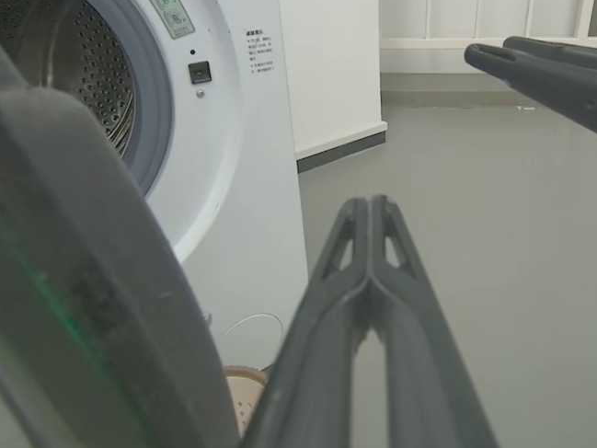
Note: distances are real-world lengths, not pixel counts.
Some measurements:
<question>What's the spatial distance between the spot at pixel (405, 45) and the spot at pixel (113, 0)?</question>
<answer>1.68 metres</answer>
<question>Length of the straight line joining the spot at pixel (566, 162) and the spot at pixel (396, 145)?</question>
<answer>0.53 metres</answer>
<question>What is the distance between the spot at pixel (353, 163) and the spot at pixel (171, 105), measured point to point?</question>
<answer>0.92 metres</answer>
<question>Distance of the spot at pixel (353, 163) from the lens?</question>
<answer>1.38 metres</answer>
